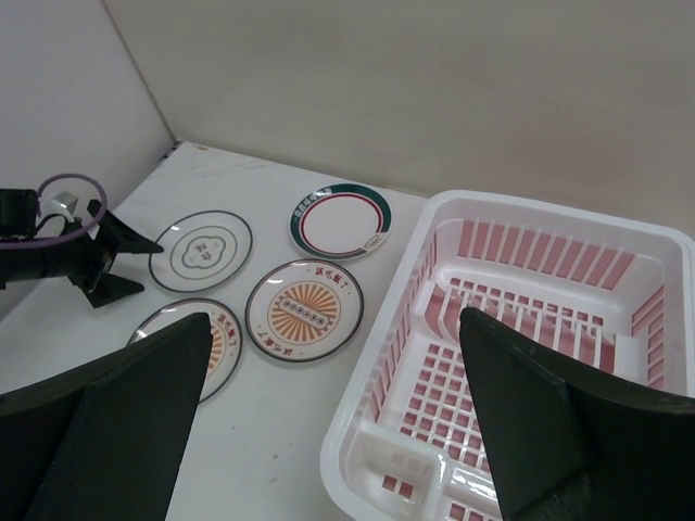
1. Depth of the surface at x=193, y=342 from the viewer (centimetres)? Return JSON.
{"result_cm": 13}
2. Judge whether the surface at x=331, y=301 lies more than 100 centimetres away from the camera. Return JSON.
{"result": false}
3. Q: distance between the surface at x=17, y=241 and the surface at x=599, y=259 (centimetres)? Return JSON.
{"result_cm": 74}
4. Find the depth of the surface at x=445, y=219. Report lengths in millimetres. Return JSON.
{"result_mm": 571}
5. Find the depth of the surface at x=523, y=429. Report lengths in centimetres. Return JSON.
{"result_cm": 9}
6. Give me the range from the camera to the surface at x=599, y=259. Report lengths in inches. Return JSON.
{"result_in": 22}
